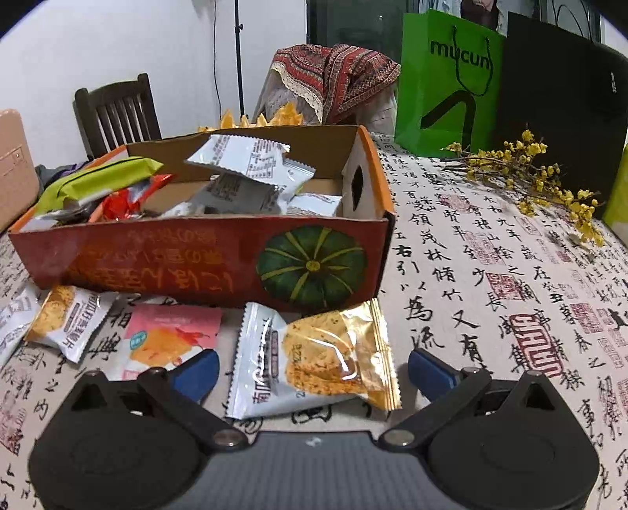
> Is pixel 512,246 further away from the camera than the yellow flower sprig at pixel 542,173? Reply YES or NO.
NO
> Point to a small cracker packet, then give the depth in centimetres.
67,318, 15.3 cm
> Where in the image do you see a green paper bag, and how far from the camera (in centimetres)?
448,82, 35.2 cm
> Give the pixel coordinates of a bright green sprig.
Can't see any bright green sprig
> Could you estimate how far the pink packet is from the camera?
15.9 cm
